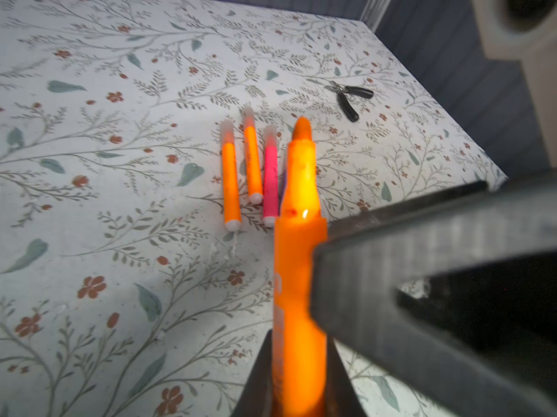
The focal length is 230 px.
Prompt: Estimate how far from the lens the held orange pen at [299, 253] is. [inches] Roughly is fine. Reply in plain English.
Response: The range from the camera to the held orange pen at [299, 253] is 2 in.

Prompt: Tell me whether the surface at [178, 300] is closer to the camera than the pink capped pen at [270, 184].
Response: yes

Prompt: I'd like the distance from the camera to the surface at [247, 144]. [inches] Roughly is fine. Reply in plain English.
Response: The distance from the camera to the surface at [247, 144] is 11 in.

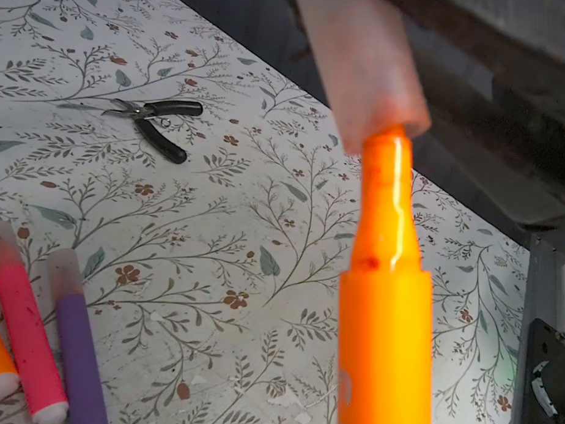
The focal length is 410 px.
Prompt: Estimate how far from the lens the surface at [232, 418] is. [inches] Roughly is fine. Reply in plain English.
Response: The range from the camera to the surface at [232, 418] is 10 in.

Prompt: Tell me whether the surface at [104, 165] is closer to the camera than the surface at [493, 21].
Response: no

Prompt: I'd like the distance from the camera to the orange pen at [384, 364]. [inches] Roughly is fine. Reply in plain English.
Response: The distance from the camera to the orange pen at [384, 364] is 2 in.

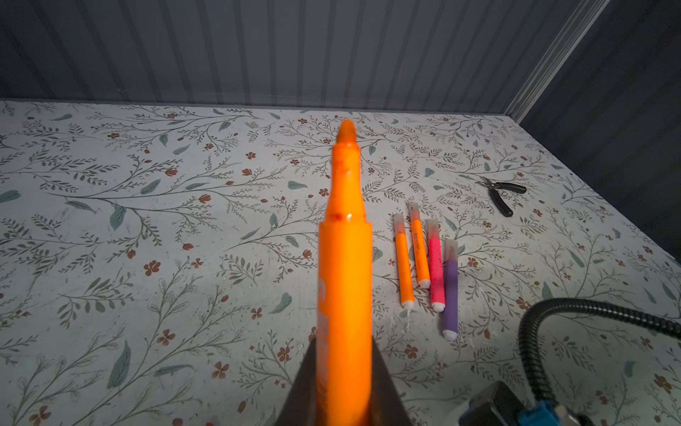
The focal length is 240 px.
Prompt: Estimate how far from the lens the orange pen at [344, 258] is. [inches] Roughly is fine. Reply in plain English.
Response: The range from the camera to the orange pen at [344, 258] is 2 in.

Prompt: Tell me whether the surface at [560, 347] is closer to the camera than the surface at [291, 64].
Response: yes

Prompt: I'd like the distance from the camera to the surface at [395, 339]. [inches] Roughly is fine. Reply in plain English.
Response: The distance from the camera to the surface at [395, 339] is 10 in.

